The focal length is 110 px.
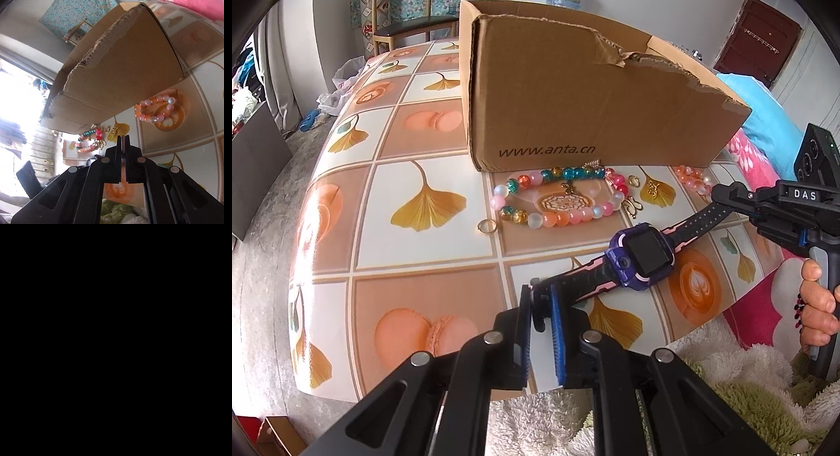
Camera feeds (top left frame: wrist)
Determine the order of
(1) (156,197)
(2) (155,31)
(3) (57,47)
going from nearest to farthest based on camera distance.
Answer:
(1) (156,197), (2) (155,31), (3) (57,47)

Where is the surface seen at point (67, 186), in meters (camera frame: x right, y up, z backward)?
(-0.031, -0.047, -0.053)

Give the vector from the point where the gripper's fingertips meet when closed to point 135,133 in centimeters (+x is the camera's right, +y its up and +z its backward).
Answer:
(1.8, 0.7, -2.5)

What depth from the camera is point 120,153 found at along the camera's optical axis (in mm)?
89

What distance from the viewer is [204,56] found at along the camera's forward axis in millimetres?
95

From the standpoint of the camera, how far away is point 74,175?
6.3cm

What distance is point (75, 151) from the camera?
27.3cm

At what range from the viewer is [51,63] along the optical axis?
1.332 m

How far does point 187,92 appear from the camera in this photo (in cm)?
10.9

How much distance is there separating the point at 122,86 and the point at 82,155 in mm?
197

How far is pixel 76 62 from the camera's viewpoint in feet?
1.047

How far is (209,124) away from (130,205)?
15.6cm

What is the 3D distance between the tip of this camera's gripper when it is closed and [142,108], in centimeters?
6.0

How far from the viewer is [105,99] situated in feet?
0.497

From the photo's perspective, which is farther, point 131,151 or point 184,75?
point 184,75

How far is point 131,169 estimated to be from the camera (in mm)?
72

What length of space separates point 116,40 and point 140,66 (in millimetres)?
40

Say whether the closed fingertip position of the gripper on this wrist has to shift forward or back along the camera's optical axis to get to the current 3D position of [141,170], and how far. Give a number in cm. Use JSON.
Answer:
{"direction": "back", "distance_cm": 5.8}

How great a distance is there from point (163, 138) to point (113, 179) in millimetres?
86

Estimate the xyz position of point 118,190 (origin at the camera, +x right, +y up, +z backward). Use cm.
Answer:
(0.7, -12.4, -13.5)

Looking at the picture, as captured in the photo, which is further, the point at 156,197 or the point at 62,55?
the point at 62,55

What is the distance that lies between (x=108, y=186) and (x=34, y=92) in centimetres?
264.2

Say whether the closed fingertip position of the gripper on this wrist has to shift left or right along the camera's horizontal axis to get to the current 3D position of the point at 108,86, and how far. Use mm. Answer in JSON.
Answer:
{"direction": "left", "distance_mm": 21}

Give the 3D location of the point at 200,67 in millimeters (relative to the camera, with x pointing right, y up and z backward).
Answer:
(118, 63, -99)

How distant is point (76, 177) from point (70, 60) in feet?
1.152

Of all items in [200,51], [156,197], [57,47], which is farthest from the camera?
[57,47]

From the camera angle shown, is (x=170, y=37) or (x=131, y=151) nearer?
(x=131, y=151)
